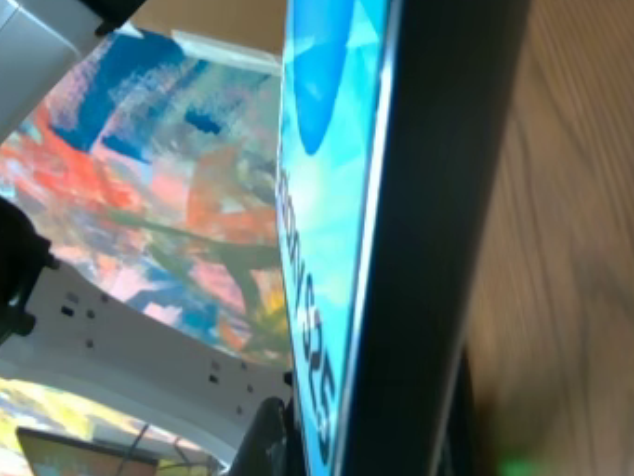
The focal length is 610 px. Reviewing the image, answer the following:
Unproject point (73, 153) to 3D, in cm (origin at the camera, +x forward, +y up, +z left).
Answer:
(102.1, 14.6, 42.1)

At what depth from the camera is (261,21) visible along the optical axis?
0.818 metres

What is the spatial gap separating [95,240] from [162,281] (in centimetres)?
17.0

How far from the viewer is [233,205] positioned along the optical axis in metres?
1.113

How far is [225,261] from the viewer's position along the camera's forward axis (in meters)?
1.235

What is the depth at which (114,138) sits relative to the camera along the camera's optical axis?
0.995 metres

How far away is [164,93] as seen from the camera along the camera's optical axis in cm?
92.6

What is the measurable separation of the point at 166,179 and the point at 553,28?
0.741 m

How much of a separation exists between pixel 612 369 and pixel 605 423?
30 mm

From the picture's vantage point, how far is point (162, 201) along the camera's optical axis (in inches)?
43.51

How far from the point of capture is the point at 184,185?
1.076 m

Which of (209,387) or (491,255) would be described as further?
(491,255)

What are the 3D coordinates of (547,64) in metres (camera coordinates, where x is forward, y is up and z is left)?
(0.483, 0.139, -0.184)

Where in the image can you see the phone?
(348,125)

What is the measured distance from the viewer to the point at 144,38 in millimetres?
854

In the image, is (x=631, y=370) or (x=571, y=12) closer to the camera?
(x=631, y=370)

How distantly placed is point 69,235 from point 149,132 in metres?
0.331

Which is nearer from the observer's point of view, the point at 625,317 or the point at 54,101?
the point at 625,317
